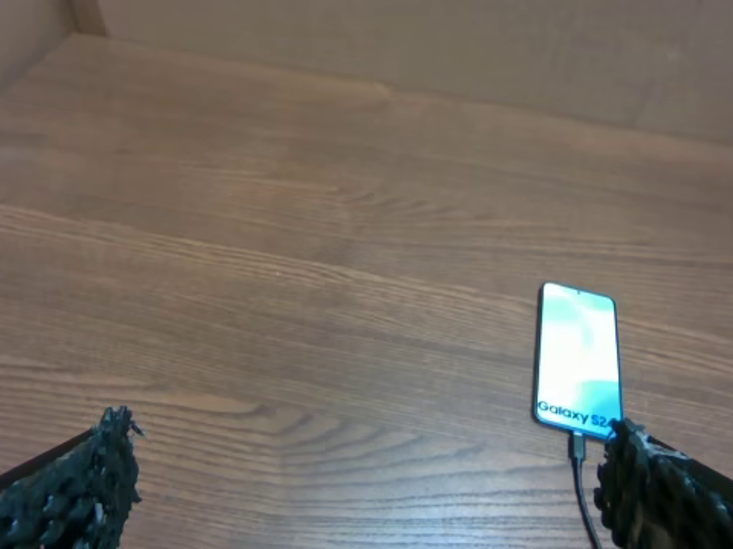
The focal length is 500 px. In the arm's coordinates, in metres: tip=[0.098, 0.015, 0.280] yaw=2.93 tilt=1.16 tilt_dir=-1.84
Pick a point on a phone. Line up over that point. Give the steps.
Phone: pixel (576, 357)
Spot straight below the gripper: below the image
Offset right in the image ≈ 0.224 m
Offset up in the image ≈ 0.203 m
Image right, in the arm's axes = (cos(yaw), sin(yaw)) = (cos(2.93), sin(2.93)) = (-0.978, 0.210)
Image up, in the arm's axes = (-sin(yaw), cos(yaw)) = (-0.210, -0.978)
Move = offset right * image right + offset up * image up = 0.224 * (-0.978, 0.210) + 0.203 * (-0.210, -0.978) = (-0.262, -0.151) m
Target = tip + move = (0.098, 0.015) + (-0.262, -0.151) = (-0.164, -0.136) m
Distance to move = sqrt((-0.262)^2 + (-0.151)^2) = 0.302 m
Already lined up (within 0.02 m)? 0.302 >= 0.02, so no
